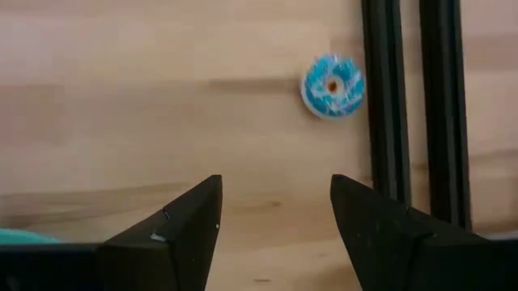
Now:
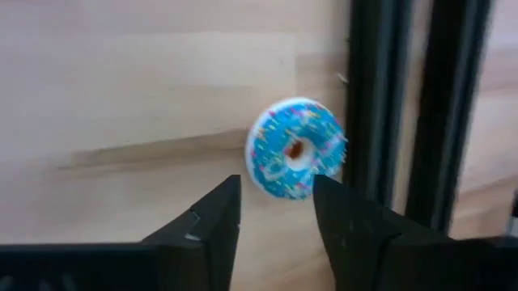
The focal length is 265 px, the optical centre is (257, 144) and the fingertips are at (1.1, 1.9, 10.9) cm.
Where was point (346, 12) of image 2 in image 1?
[360, 9]
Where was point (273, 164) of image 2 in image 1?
[317, 86]
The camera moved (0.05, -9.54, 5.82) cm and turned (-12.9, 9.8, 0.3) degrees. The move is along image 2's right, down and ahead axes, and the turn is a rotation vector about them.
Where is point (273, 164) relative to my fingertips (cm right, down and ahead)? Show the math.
In image 1: (317, 86)
Lens distortion: small
With the camera's turn undone = (317, 86) rotated by (12.9, -9.8, -0.3) degrees = (273, 21)
Shift in y = 21 - 164 = -143 px
Pixels from centre = 21 - 144 = -123 px
Depth = (focal length * move down - pixels from centre * move ahead) / shift = (265 * (-9.54) - (-123) * 5.82) / (-143) = (-2528.1 - (-715.86)) / (-143) = -1812.24 / (-143) = 12.7 cm
Right of the camera = (x - centre x) * depth / focal length = (273 - 257) * 12.7 / 265 = 0.8 cm
Down from the camera = (y - centre y) * depth / focal length = (164 - 144) * 12.7 / 265 = 1.0 cm
From the fingertips = (right, down, depth) - fingertips = (0.8, 1.0, 12.7) - (1.1, 1.9, 10.9) = (-0.3, -0.9, 1.8) cm
Is that point where the fingertips would close? no
